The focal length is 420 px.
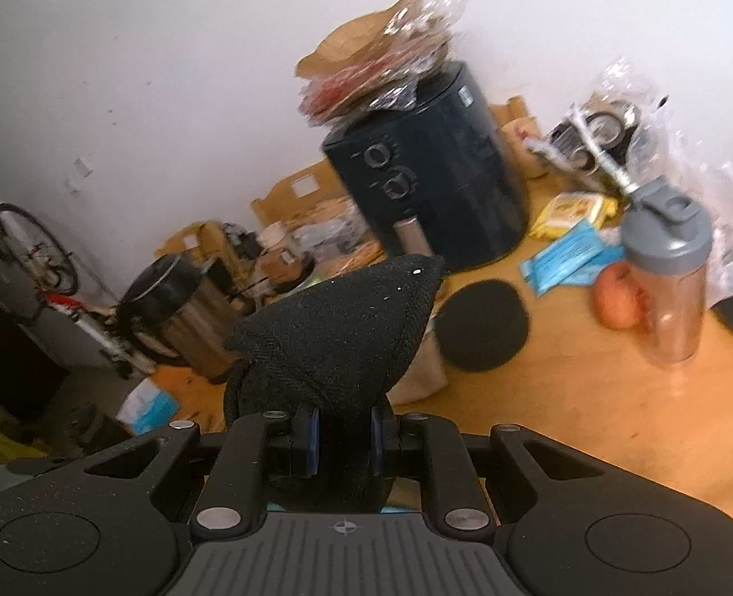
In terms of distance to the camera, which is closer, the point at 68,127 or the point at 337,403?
the point at 337,403

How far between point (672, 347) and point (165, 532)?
0.43 meters

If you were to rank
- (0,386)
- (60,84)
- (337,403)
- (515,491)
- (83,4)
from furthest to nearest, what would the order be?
(0,386) > (60,84) > (83,4) > (337,403) > (515,491)

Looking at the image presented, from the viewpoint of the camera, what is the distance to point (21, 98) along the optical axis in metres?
1.18

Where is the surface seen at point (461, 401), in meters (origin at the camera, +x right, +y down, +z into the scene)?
(0.112, 0.121, 0.482)

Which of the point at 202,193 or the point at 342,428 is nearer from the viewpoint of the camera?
the point at 342,428

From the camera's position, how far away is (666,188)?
0.894 feet

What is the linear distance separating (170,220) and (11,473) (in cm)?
133.0

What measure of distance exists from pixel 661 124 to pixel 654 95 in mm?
176

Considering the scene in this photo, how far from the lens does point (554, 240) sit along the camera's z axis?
58.0 cm

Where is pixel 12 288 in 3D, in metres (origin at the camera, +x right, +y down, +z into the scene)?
(-3.251, -0.087, 2.893)

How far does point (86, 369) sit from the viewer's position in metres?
3.41

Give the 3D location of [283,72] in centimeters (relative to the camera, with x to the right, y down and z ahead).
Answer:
(-18.9, -52.8, 87.7)

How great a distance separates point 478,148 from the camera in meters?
0.54

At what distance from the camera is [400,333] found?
119 mm

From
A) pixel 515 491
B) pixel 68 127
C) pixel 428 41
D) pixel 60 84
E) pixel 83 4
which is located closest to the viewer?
pixel 515 491

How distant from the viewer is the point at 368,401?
0.12 meters

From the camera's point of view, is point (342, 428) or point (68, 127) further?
point (68, 127)

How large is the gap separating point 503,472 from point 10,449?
286.2cm

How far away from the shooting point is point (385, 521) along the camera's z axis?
0.06 metres

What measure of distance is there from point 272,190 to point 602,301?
0.92 m

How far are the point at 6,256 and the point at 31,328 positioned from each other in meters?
1.22

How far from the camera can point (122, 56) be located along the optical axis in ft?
3.09
